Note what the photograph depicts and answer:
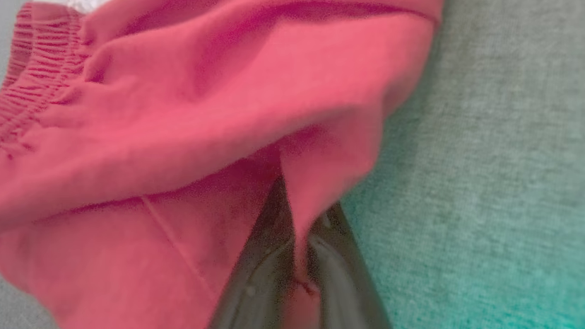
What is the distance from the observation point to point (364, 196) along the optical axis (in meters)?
0.09

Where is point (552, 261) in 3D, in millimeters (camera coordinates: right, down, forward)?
(54, 20, 71)

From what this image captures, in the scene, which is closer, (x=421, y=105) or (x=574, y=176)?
(x=574, y=176)

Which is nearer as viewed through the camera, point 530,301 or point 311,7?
point 530,301

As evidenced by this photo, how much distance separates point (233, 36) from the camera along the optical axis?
0.10 meters

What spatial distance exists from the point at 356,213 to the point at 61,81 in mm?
107

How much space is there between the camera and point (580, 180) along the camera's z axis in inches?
2.85

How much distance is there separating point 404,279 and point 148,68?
9.4 centimetres

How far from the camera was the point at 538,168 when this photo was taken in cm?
7.7

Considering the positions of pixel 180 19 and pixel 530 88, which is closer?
pixel 530 88

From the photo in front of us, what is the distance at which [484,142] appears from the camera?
0.08 meters

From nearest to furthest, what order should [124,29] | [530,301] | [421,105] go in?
[530,301] < [421,105] < [124,29]

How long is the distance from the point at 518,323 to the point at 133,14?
133mm

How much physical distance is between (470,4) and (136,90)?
0.10 m

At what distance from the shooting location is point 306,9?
96 millimetres

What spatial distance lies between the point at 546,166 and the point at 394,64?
4.1 centimetres

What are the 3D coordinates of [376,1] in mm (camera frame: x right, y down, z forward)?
(22, -43, 89)

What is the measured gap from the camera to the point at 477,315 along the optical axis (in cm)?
7.4

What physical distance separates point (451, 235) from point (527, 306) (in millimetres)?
20

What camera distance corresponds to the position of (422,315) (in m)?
0.08

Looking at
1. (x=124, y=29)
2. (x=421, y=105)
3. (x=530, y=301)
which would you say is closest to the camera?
(x=530, y=301)

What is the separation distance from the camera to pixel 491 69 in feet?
0.29

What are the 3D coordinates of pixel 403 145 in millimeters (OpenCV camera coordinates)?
(30, -5, 93)
